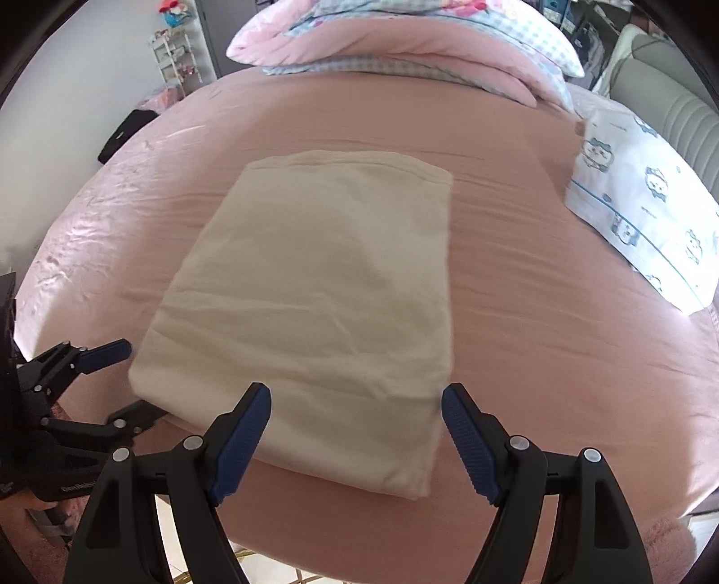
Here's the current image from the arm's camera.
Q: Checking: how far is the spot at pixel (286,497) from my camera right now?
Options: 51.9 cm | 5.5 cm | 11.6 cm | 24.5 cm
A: 11.6 cm
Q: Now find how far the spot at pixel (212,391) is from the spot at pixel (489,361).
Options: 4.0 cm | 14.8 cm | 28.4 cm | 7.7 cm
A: 14.8 cm
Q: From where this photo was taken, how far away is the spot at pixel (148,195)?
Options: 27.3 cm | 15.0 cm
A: 27.3 cm
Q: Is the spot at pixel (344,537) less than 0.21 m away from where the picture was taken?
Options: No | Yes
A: Yes
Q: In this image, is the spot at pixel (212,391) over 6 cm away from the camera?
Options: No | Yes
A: Yes
